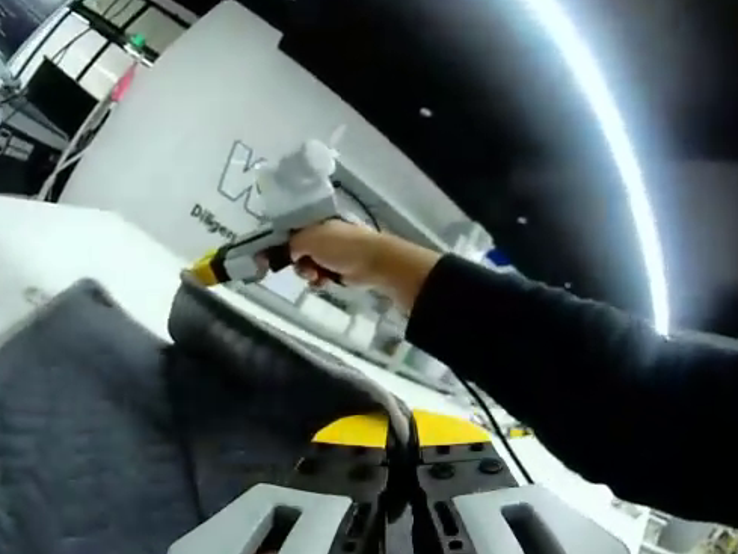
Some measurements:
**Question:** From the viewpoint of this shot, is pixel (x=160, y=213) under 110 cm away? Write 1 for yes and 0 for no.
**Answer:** 0

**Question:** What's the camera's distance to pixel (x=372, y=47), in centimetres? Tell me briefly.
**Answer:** It's roughly 210 cm from the lens.

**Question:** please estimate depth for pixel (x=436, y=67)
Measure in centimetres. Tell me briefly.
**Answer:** That's 204 cm.

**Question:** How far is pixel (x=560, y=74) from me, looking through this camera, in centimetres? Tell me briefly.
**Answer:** It's roughly 157 cm from the lens.

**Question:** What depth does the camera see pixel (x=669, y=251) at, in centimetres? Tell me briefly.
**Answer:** It's 227 cm away.

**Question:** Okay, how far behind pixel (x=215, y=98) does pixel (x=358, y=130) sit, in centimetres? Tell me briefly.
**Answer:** Estimated 76 cm.

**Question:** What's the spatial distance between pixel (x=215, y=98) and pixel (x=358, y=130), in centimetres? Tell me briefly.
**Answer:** Somewhere around 143 cm.

